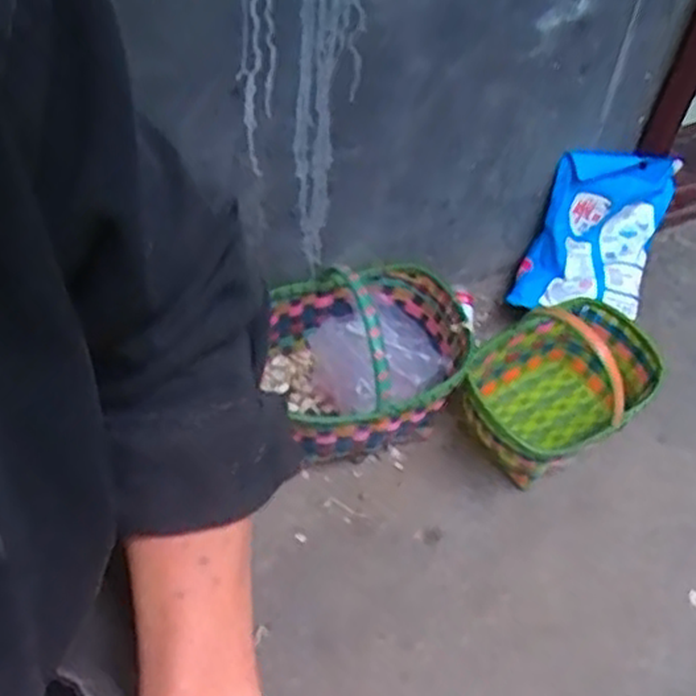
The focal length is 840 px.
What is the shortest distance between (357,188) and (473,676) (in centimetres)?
78.4

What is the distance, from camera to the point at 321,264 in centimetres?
139.7

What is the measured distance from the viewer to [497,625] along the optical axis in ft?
4.34

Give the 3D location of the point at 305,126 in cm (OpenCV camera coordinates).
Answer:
(-6.0, -31.3, 118.1)

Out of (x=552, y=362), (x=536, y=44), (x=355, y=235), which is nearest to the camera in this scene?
(x=536, y=44)

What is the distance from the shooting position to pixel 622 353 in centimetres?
148.2

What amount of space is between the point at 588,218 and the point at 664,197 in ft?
0.71

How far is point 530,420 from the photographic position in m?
1.51

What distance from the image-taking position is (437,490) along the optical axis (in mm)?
1462

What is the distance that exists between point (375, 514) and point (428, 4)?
80.2cm

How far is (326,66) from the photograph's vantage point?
112.3 cm

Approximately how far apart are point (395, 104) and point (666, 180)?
0.69 meters

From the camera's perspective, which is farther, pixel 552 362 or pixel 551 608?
pixel 552 362

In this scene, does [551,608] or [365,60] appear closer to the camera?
[365,60]

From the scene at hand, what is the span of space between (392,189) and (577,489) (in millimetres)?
623

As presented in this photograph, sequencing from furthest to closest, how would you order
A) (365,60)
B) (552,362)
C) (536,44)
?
(552,362) → (536,44) → (365,60)

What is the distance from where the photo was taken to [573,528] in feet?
4.71

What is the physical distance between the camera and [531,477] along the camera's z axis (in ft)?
4.59

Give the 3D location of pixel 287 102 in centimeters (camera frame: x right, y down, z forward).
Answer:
(-8.2, -33.4, 113.5)

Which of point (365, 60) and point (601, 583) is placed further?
point (601, 583)

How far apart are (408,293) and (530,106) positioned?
37.1 centimetres

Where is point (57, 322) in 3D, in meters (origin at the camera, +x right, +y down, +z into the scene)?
(-0.100, -0.009, 0.290)

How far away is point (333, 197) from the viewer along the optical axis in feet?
4.37
